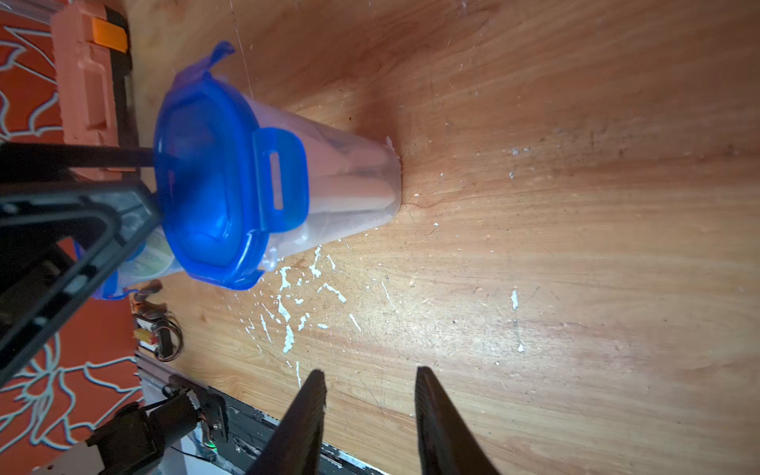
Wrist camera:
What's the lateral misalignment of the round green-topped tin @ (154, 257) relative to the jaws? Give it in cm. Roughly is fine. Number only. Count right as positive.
-20
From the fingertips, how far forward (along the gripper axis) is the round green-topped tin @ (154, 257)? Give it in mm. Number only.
139
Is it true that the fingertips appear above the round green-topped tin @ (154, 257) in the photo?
no
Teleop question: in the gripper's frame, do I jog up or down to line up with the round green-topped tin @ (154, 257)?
down
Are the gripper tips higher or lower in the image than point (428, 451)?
higher
